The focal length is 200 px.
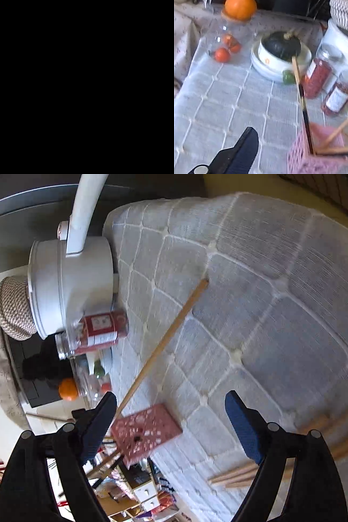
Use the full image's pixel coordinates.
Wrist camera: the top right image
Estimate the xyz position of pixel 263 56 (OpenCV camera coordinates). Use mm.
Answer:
(6, -79, 529)

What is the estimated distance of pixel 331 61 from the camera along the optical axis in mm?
464

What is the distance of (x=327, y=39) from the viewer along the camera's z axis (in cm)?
52.7

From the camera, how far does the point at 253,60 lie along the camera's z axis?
54.9 centimetres

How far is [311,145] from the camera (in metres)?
0.323

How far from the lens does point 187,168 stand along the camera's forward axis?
31.5 cm

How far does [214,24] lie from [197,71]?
13.6cm

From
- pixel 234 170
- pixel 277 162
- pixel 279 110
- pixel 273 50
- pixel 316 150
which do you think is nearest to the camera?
pixel 234 170

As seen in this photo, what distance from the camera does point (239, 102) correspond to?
0.463 m

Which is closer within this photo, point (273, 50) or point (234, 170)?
point (234, 170)

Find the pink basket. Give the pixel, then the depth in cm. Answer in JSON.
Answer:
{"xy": [315, 161], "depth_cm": 28.7}

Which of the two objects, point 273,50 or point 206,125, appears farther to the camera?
point 273,50

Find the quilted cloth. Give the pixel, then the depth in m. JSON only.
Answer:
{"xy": [224, 114], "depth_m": 0.427}

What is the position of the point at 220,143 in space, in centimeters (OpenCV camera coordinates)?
(-8.1, 10.5, 37.1)

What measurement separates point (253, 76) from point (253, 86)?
0.040 m

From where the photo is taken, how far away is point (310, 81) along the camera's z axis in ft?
1.671

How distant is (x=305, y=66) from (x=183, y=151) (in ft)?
1.180

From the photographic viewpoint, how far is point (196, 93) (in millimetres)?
447

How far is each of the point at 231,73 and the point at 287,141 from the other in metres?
0.232
